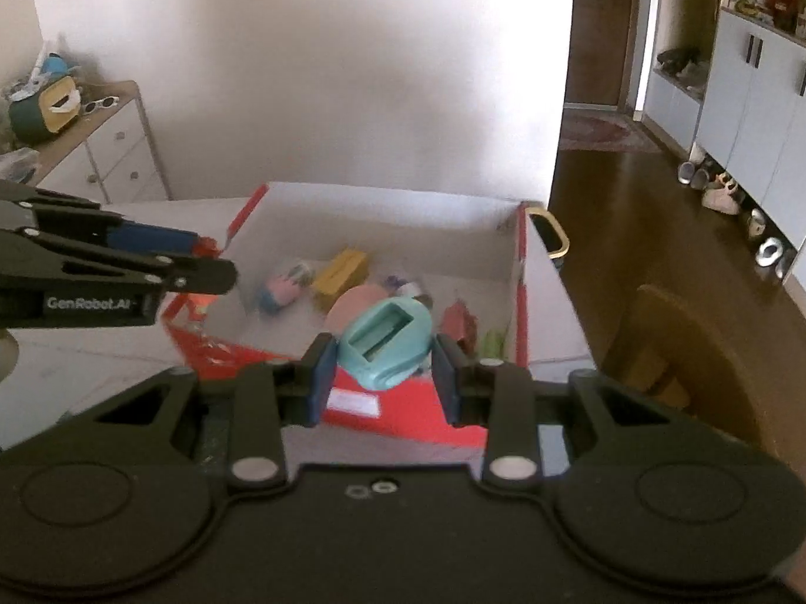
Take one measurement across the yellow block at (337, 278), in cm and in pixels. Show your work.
Real size: about 7.7 cm
Opposite edges: (314, 299), (367, 253)
Size in pixels = sqrt((367 - 314)^2 + (299 - 253)^2) = 70 px
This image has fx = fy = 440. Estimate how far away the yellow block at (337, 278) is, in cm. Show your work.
Depth = focal length * real size / size in pixels = 440 * 7.7 / 70 = 48.4 cm
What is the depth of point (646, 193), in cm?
191.1
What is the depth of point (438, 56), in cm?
110.0
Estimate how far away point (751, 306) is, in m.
1.275
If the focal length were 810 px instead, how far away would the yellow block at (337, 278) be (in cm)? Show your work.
Depth = focal length * real size / size in pixels = 810 * 7.7 / 70 = 89.1 cm
